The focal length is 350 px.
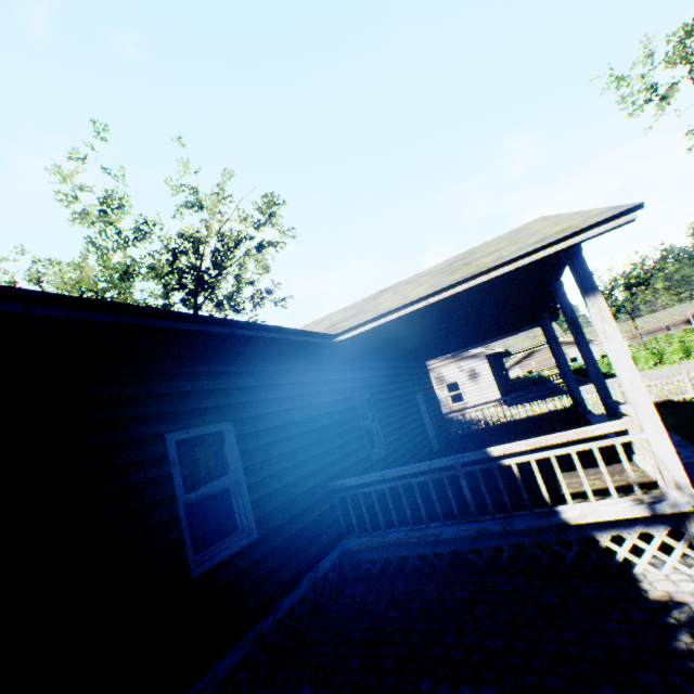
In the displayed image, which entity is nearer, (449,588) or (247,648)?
(247,648)

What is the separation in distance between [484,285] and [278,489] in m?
4.56

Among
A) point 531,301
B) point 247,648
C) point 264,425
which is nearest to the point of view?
point 247,648

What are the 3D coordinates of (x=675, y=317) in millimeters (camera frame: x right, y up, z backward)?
(69480, 6316, -73500)

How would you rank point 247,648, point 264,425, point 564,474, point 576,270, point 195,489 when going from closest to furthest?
point 247,648, point 576,270, point 264,425, point 564,474, point 195,489

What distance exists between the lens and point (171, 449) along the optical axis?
13.3 ft

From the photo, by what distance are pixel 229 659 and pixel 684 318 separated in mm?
101647

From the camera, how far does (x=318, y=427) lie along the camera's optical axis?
22.2 ft

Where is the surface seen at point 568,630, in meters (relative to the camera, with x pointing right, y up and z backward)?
(2.37, -3.03, -3.71)

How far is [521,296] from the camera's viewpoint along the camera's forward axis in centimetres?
742

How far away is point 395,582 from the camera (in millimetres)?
5527

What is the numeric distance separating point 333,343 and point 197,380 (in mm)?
2184

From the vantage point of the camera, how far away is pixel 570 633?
3.66 m

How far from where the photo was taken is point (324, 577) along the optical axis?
18.5 ft

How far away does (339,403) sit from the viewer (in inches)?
309

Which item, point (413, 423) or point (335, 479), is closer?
point (335, 479)

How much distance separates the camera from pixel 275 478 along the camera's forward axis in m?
5.34

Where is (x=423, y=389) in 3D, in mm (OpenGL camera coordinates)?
(3093, -1733, -14039)

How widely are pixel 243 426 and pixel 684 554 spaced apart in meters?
6.17

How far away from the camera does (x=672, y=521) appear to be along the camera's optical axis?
4250mm

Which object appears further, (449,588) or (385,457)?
(385,457)

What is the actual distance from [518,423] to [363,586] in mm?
10089

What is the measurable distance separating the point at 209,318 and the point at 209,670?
3.64m
